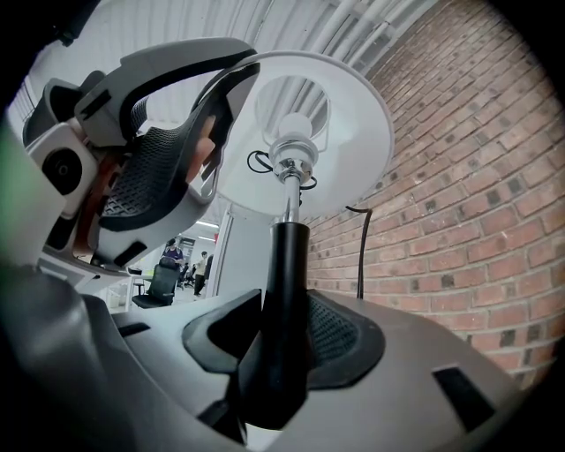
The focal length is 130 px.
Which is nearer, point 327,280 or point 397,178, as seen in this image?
point 397,178

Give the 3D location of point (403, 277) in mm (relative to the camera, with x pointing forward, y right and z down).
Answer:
(341, 397, 177)

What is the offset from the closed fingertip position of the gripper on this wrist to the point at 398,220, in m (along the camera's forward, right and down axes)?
(0.297, 0.429, -0.070)

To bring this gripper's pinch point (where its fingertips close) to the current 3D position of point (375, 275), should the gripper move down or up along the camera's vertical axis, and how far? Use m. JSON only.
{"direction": "down", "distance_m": 0.146}

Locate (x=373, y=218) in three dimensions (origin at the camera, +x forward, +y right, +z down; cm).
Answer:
(51.1, 38.6, -2.8)

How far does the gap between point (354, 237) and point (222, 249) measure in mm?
711

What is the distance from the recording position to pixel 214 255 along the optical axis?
695mm

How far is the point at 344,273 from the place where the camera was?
59.4cm

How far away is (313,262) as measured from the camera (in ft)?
2.828

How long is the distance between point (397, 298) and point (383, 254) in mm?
169

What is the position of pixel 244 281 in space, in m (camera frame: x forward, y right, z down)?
(0.712, -0.230, 0.322)

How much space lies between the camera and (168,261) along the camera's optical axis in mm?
1825

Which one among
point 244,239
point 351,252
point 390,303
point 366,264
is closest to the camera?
point 390,303

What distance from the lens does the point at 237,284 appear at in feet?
2.265

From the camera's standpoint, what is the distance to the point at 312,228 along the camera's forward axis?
97.2 centimetres

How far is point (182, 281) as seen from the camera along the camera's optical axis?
459.8cm

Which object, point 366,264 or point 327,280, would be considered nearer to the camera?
point 366,264

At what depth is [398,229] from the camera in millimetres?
398

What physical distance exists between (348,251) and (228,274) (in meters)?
0.650

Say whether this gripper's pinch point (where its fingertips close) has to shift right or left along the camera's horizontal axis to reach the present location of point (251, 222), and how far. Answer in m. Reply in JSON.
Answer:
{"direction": "left", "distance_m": 0.205}

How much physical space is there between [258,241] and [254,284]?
10.30 inches

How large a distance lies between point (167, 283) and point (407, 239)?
282.9cm

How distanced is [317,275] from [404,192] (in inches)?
25.19

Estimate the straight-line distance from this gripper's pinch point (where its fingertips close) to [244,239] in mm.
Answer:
721

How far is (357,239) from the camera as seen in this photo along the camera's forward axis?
0.571 m

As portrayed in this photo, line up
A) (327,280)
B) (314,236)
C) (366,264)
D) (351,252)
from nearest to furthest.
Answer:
(366,264) < (351,252) < (327,280) < (314,236)
